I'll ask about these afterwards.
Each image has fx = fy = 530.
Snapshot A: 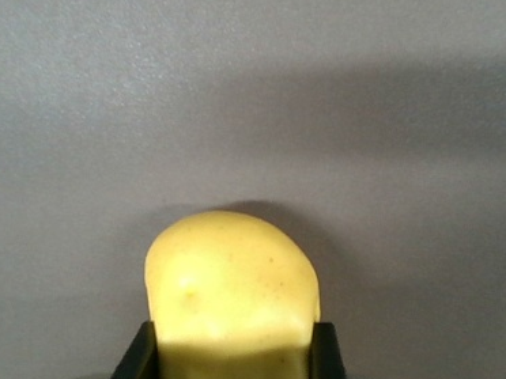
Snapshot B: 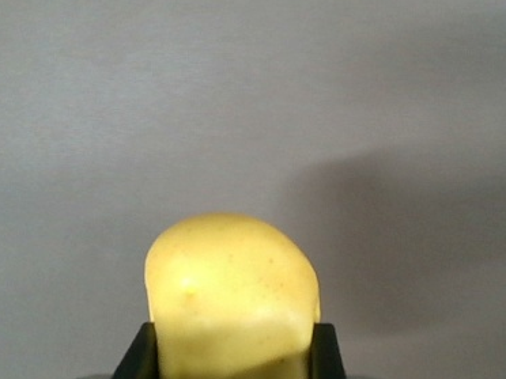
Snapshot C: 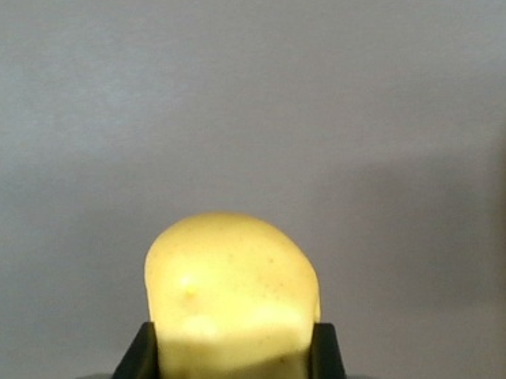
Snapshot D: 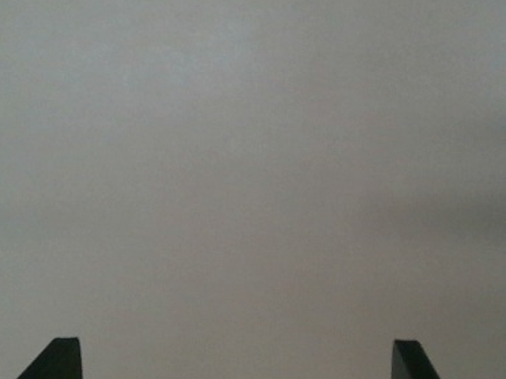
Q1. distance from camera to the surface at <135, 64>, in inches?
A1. about 23.5 inches

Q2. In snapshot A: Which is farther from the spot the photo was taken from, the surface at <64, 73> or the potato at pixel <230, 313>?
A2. the surface at <64, 73>

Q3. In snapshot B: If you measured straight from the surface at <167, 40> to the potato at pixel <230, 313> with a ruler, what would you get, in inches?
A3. about 6.6 inches

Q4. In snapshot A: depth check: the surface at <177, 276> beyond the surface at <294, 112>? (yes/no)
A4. no

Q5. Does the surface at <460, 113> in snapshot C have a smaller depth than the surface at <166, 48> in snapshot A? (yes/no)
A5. no

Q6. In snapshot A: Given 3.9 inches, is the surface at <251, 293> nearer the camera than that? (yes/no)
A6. no

